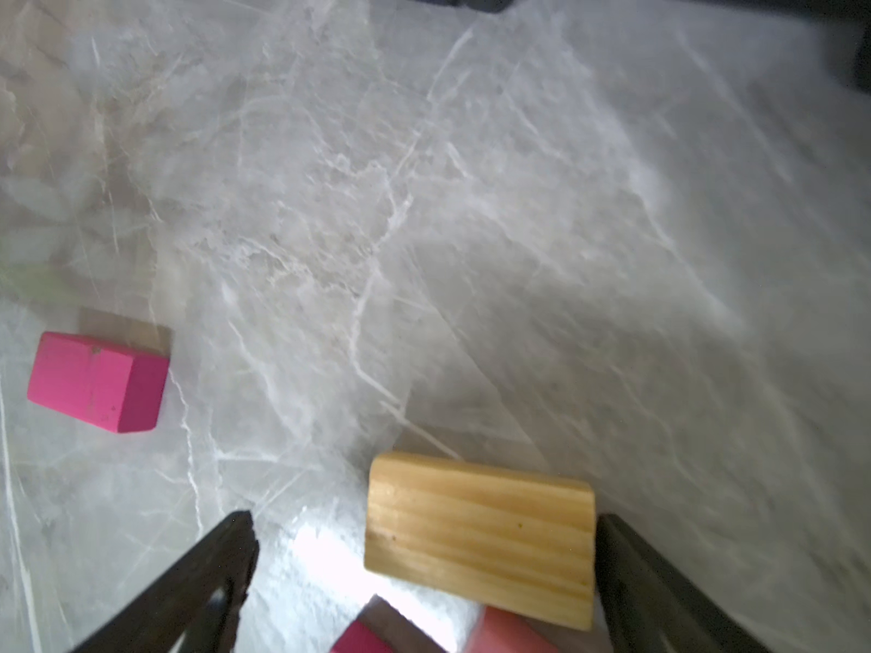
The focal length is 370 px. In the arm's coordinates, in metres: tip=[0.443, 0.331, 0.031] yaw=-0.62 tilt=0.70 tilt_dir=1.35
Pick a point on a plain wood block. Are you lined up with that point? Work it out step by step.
Plain wood block: pixel (478, 537)
Going straight down, the gripper lands at: (429, 531)
Offset right in the picture ≈ 0.013 m
Offset up in the picture ≈ 0.001 m
Picture right, in the arm's axes = (cos(yaw), sin(yaw)) = (cos(-0.62), sin(-0.62)) = (0.814, -0.581)
Picture up, in the arm's axes = (-sin(yaw), cos(yaw)) = (0.581, 0.814)
Move = offset right · picture right + offset up · picture up = 0.013 · (0.814, -0.581) + 0.001 · (0.581, 0.814) = (0.011, -0.007) m
New position = tip + move = (0.443, 0.331) + (0.011, -0.007) = (0.454, 0.324) m
Distance to move = √(0.011² + (-0.007)²) = 0.013 m
Lined up (within 0.02 m)? 0.013 < 0.02, so yes
